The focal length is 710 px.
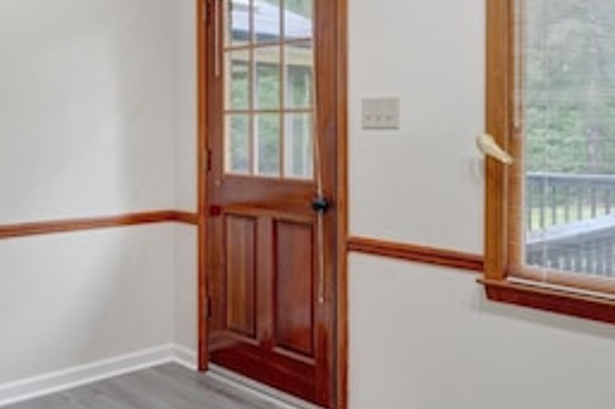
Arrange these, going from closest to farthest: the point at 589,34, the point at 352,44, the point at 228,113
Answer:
the point at 589,34 < the point at 352,44 < the point at 228,113

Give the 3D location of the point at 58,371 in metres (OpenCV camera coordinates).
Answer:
(-1.21, 0.81, 3.36)

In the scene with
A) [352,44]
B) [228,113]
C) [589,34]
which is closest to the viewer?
[589,34]

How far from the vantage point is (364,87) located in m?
2.93

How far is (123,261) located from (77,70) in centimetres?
102

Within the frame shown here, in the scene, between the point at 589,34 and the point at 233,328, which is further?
the point at 233,328

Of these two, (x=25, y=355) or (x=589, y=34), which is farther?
(x=25, y=355)

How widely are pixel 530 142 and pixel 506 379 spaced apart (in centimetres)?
82

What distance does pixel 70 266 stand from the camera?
3.38 m

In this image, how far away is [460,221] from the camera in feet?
8.89

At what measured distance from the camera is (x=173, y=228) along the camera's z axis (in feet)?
12.7

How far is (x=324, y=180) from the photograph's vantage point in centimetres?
313

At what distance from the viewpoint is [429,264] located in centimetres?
281

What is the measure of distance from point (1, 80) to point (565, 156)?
7.58 ft

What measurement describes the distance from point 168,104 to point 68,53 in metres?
0.67

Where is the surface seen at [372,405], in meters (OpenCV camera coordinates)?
(0.23, 0.80, 3.04)

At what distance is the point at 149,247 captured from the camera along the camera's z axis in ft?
12.4

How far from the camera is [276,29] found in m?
3.27

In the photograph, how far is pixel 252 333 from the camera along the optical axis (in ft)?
11.5

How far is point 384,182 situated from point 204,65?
124 cm

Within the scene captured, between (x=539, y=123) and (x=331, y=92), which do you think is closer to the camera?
(x=539, y=123)

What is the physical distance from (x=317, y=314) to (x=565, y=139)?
4.19 feet

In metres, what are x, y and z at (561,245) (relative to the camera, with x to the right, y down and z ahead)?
(0.81, 0.12, 2.52)
